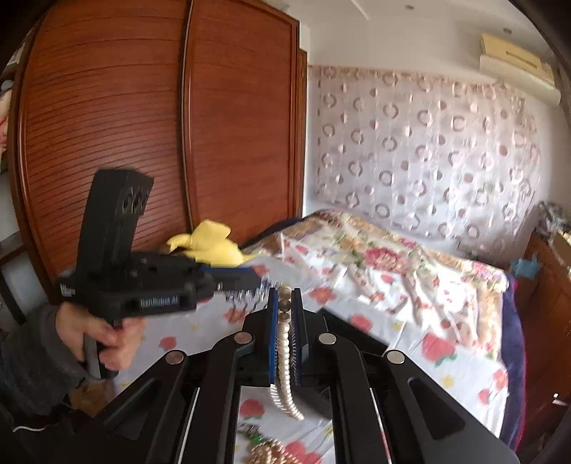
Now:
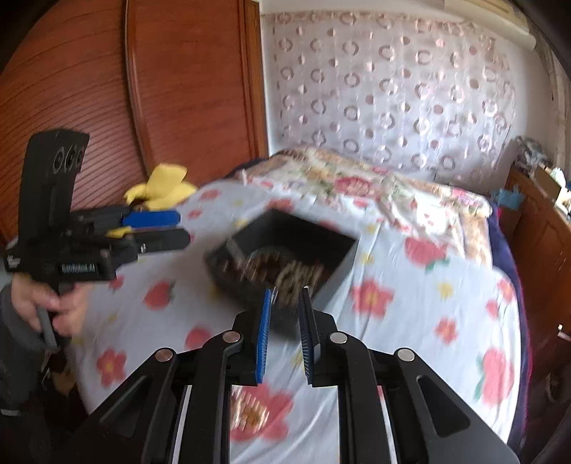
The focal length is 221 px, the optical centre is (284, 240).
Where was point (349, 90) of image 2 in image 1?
[386, 155]
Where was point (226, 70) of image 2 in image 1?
[275, 127]
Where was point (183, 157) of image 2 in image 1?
[227, 209]
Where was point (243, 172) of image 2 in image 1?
[281, 234]
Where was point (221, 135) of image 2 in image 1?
[263, 191]
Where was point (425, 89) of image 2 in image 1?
[458, 156]
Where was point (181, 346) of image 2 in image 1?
hidden
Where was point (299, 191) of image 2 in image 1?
[332, 260]
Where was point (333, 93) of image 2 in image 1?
[371, 156]
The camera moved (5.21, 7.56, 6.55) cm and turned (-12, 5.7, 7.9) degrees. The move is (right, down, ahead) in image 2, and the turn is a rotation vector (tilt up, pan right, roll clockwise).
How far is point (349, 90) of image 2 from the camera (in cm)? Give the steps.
Match in image 1: (386, 155)
Lens distortion: too large to triangulate
Depth ≈ 154.3 cm
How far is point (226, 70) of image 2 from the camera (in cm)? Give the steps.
Match in image 1: (275, 127)
Lens distortion: too large to triangulate
Depth ≈ 88.2 cm
